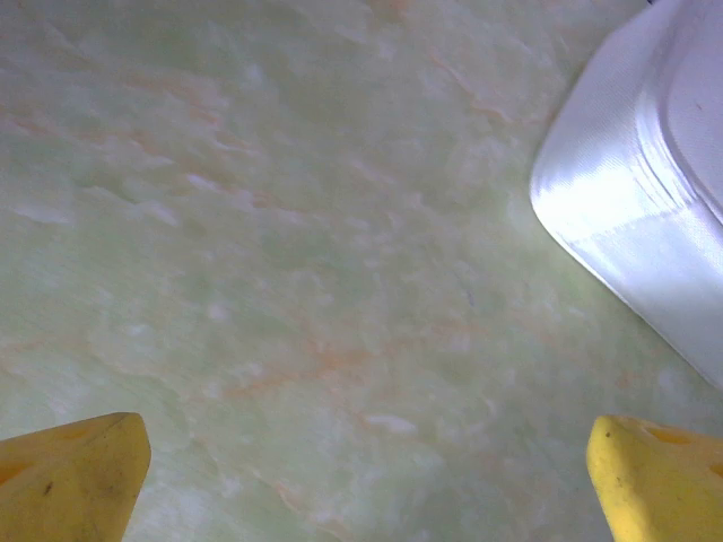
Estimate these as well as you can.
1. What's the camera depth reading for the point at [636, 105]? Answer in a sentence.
The z-distance from the camera to the point at [636, 105] is 232 millimetres.
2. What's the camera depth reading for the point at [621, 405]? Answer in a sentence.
The z-distance from the camera to the point at [621, 405] is 298 millimetres.
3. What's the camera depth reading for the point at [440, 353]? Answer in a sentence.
The z-distance from the camera to the point at [440, 353] is 256 millimetres.
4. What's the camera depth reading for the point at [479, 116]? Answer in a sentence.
The z-distance from the camera to the point at [479, 116] is 299 millimetres.
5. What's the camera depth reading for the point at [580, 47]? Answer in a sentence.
The z-distance from the camera to the point at [580, 47] is 351 millimetres.
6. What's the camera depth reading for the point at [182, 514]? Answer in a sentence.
The z-distance from the camera to the point at [182, 514] is 195 millimetres.
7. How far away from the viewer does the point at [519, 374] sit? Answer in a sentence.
The point at [519, 374] sits 273 millimetres from the camera.
